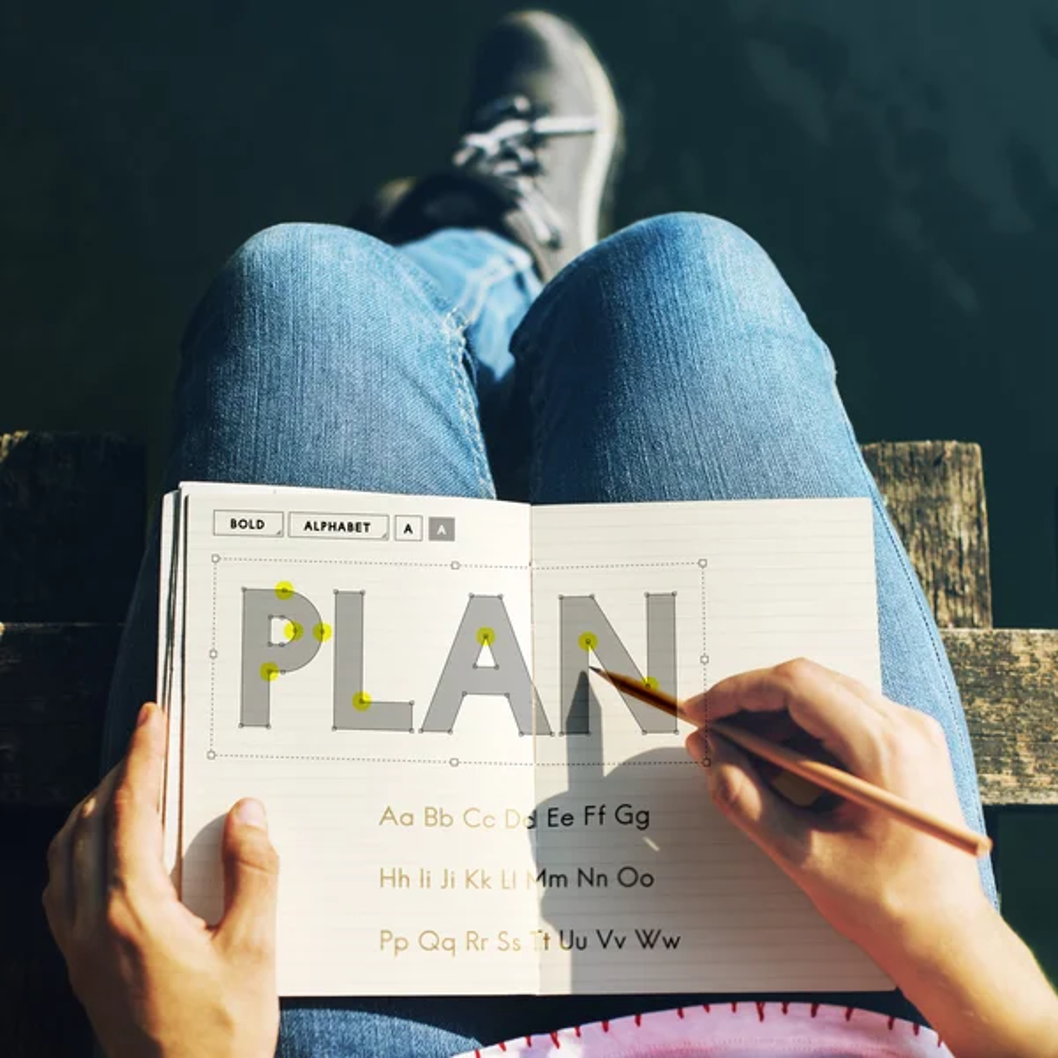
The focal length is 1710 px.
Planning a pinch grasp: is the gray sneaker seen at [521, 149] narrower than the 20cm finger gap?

yes

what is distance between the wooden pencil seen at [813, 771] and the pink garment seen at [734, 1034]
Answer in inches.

4.5in

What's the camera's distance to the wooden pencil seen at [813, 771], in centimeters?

65.6cm

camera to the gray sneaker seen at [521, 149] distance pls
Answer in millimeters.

1129mm

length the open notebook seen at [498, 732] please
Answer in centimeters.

29.5cm

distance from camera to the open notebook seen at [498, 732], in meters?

0.701m

